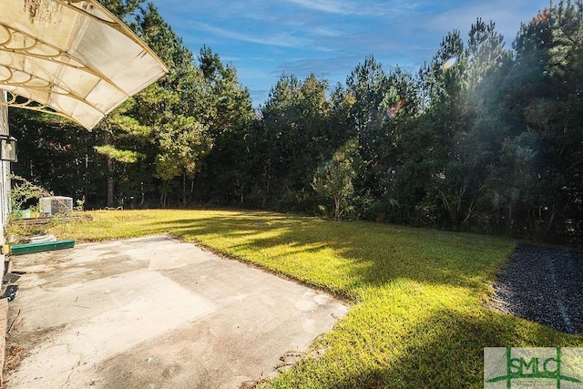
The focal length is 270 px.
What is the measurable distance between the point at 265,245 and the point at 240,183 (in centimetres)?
1086

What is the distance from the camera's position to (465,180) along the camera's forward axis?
889cm

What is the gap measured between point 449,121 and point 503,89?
1658mm

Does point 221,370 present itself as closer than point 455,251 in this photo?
Yes

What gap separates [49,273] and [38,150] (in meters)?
13.1

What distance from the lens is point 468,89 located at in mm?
9102

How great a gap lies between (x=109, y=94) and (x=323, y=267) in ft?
13.2

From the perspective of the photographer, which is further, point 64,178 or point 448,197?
point 64,178

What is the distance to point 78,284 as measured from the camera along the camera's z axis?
3.56m

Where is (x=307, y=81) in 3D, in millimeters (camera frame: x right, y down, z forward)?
(1260, -8926, 21250)

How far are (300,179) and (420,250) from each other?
9921 mm

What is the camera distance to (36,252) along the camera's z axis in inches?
193

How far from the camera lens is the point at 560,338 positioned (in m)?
2.59

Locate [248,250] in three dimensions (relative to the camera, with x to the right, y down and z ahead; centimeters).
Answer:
(-87, 114, 541)

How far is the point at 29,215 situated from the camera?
8305 millimetres

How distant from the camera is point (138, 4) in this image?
1307cm

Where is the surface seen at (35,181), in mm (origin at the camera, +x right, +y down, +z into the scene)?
(-11722, -585, 12336)

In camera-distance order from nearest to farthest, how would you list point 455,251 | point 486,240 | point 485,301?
point 485,301
point 455,251
point 486,240

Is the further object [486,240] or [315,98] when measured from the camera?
[315,98]

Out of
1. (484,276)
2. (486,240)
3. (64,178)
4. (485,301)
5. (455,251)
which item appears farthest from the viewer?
(64,178)

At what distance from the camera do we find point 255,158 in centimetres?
1628

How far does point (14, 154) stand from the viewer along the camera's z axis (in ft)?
13.4

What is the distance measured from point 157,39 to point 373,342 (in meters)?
16.7
